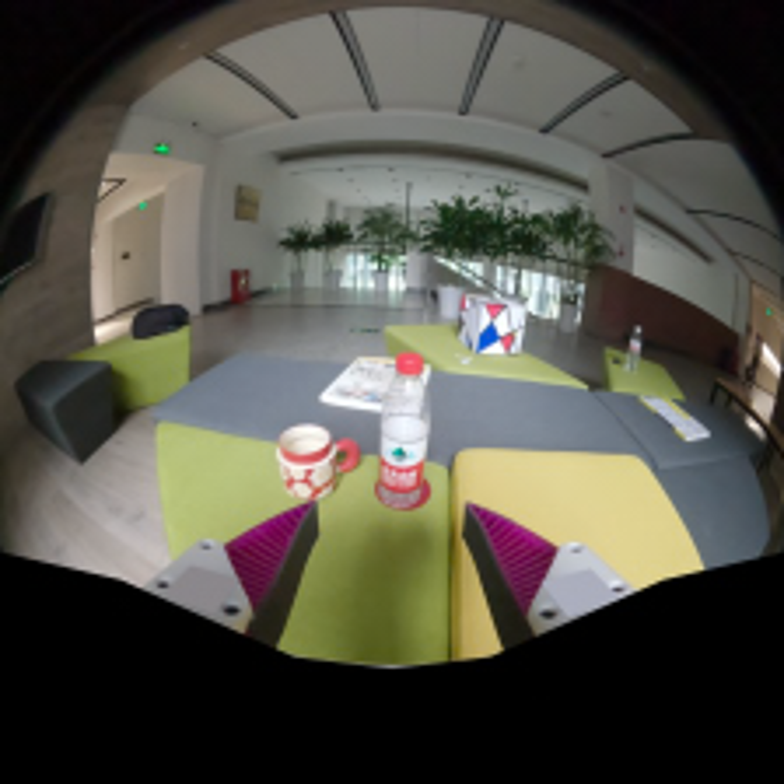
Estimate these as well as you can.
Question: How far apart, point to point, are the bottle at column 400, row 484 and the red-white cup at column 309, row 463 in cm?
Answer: about 13.1 cm

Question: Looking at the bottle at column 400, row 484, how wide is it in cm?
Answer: about 5.7 cm

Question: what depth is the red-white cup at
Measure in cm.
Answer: about 41.1 cm

